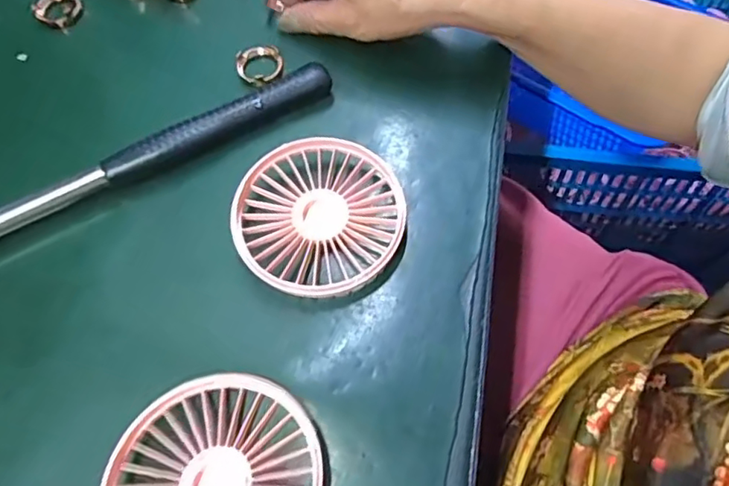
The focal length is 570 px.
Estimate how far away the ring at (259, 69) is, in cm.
35.6
